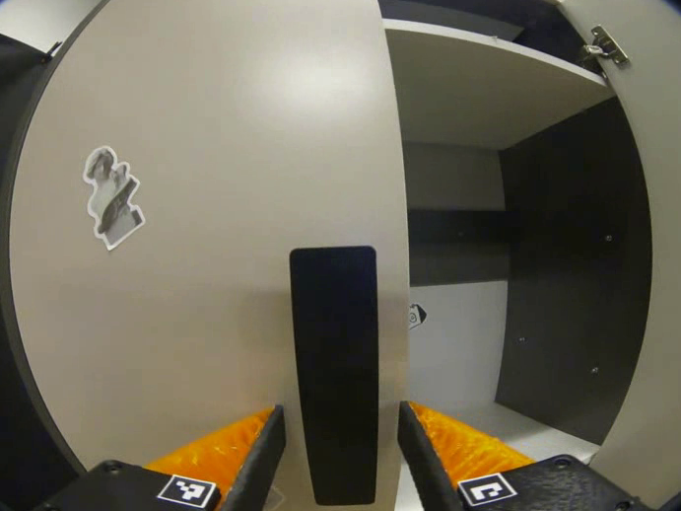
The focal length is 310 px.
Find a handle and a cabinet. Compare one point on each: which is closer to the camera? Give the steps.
Handle: at (335, 375), depth: about 12.7 cm
Cabinet: at (465, 88), depth: about 24.7 cm
Comparison: 12.7 < 24.7
Closer to the camera: handle
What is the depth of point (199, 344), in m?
0.142
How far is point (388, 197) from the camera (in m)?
0.147
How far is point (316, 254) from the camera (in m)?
0.125
